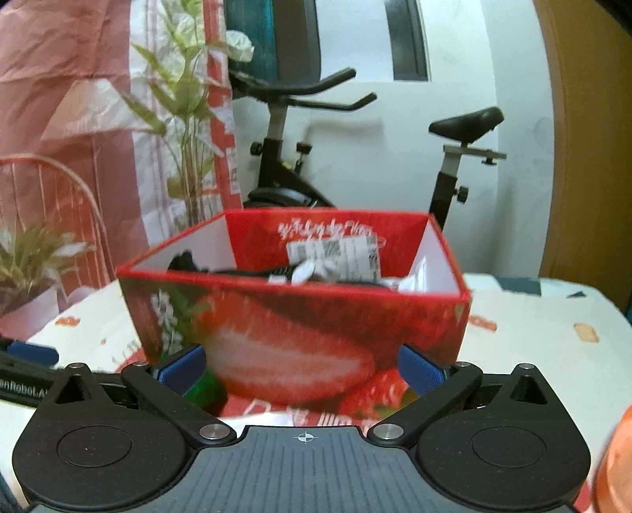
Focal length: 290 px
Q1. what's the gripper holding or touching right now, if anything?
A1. It doesn't appear to be holding anything; the jaws are open.

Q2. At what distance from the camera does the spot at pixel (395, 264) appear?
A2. The depth is 15.7 inches.

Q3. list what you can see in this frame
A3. red box, exercise bike, table, patterned curtain, gripper

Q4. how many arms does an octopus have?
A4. eight

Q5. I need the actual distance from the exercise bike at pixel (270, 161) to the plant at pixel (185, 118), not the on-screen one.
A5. Around 14.7 inches.

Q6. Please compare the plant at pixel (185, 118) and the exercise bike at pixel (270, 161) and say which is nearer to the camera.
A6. Looks like the plant.

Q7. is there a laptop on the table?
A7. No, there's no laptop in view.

